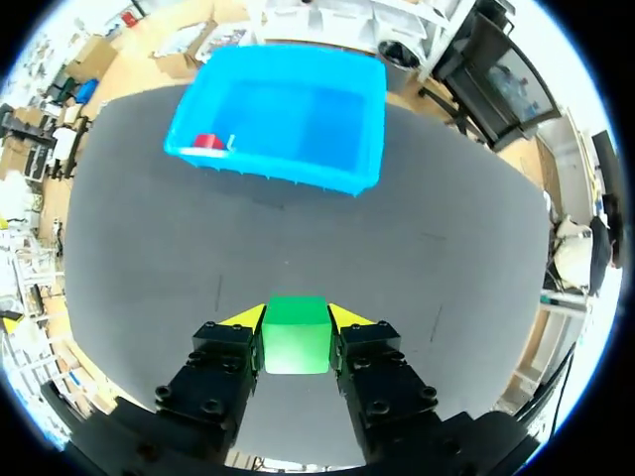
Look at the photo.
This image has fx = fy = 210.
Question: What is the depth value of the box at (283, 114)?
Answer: Around 24 cm

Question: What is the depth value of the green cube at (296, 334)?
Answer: Around 9 cm

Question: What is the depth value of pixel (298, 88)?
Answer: Around 24 cm

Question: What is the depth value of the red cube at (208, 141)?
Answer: Around 21 cm

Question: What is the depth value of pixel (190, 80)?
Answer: Around 105 cm

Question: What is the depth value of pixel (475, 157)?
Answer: Around 24 cm

